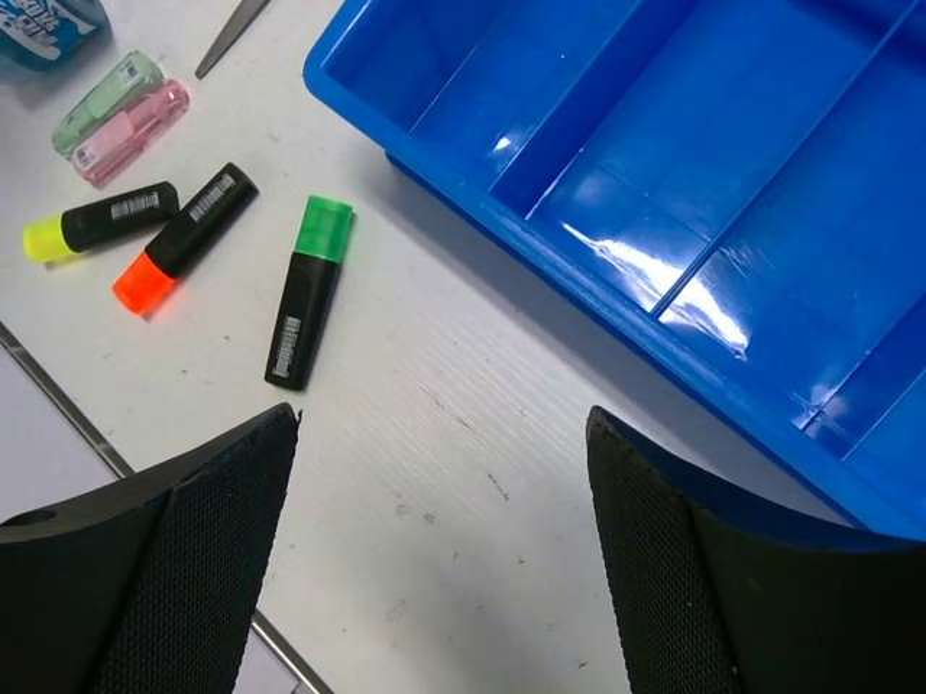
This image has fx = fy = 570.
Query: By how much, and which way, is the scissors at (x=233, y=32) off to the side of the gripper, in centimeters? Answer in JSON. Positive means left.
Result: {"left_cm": 13.5}
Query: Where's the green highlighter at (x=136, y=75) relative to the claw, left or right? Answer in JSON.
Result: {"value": "left"}
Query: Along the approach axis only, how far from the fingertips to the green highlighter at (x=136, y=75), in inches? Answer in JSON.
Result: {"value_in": 10.5}
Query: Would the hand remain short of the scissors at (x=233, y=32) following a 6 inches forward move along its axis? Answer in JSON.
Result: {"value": true}
